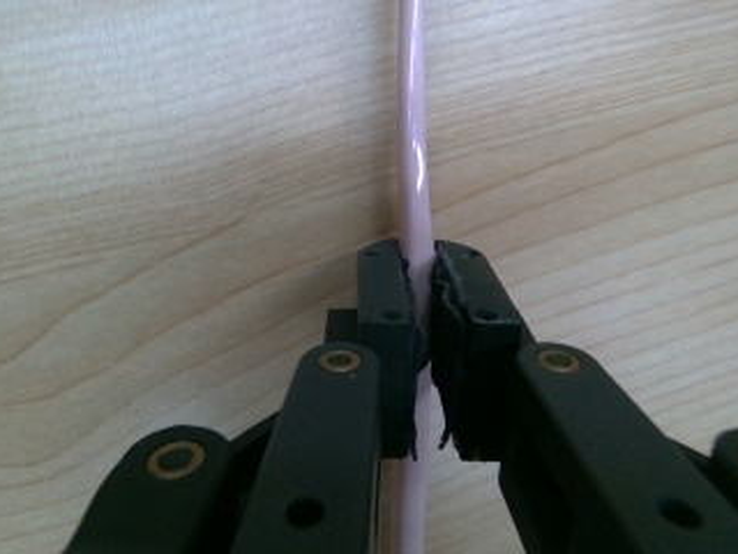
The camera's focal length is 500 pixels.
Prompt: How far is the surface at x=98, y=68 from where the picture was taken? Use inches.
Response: I'd estimate 3.7 inches.

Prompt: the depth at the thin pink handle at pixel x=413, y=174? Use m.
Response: It's 0.105 metres away.

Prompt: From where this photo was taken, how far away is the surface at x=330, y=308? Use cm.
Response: Maybe 11.2 centimetres.

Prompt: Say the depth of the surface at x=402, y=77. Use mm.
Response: About 102 millimetres.

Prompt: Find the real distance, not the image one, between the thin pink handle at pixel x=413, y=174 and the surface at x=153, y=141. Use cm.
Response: That's roughly 5.3 centimetres.

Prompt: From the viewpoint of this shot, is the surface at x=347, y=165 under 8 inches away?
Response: Yes.

